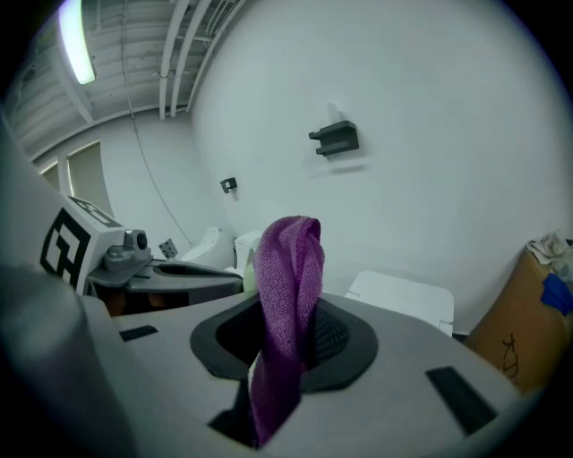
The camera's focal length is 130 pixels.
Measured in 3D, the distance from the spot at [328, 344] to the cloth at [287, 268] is 54 millimetres.
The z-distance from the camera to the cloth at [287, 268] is 84 millimetres.
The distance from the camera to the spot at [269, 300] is 77 millimetres.
